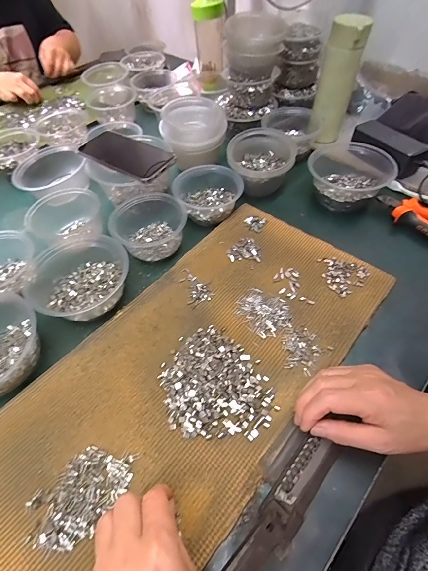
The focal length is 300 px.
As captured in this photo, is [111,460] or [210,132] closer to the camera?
[111,460]

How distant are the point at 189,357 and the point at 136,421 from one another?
89 millimetres

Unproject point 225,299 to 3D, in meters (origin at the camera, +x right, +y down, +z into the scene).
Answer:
(0.015, 0.019, 0.418)

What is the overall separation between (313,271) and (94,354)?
0.32 meters

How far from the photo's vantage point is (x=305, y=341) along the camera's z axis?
369mm

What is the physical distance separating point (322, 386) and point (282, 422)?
0.212ft

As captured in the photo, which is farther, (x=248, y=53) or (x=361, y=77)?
(x=361, y=77)

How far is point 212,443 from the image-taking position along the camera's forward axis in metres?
0.31

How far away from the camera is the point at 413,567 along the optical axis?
26.6 cm

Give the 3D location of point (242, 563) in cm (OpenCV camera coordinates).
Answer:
(2.4, 22.8, 24.5)

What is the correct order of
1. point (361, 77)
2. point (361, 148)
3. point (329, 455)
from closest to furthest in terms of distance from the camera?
point (329, 455) < point (361, 148) < point (361, 77)

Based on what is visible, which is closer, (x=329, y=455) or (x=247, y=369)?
(x=329, y=455)

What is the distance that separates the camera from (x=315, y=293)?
1.348 feet

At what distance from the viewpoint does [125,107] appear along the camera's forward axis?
0.74m

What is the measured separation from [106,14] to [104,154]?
3.153ft

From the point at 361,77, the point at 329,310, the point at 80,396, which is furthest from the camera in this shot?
the point at 361,77

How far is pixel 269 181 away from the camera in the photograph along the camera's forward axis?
516mm

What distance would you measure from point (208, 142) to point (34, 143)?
36.3 cm

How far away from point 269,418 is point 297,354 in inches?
3.21

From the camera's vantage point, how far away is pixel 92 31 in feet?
4.49

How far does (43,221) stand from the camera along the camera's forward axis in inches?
20.74

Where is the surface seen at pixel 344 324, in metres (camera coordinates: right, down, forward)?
(0.167, 0.050, 0.383)

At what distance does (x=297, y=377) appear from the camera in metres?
0.35
